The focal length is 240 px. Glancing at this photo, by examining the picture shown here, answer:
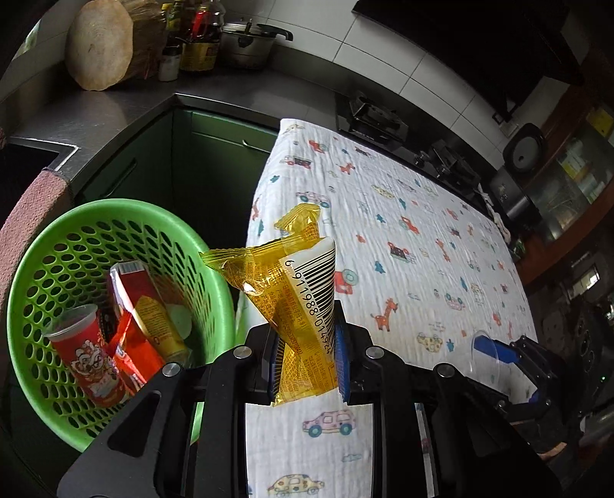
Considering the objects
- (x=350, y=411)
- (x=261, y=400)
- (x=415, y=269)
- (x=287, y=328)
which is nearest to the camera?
(x=261, y=400)

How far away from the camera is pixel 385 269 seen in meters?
0.310

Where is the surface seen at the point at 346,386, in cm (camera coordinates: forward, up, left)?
(6.8, -4.6, -1.2)

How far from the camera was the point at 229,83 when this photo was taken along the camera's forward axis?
1.772 feet

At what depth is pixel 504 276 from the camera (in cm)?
47.8

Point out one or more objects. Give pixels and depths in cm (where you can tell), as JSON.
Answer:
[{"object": "yellow wrapper", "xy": [303, 303], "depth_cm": 9.0}, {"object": "red cup", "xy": [86, 356]}]

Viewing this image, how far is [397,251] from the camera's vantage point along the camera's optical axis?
343 mm

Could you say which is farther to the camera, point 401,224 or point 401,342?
point 401,224

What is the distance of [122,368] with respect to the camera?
14.5 cm

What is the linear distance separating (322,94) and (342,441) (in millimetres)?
941

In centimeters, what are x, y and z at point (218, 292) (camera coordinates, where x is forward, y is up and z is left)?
(19.8, -4.0, 8.1)

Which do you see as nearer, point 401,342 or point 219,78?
point 401,342

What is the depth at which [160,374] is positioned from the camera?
0.195 ft

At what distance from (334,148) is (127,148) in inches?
17.09

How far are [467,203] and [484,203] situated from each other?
275mm

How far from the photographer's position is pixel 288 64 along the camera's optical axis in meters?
0.758

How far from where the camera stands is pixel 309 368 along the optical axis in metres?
0.094

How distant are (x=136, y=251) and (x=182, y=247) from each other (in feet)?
0.307
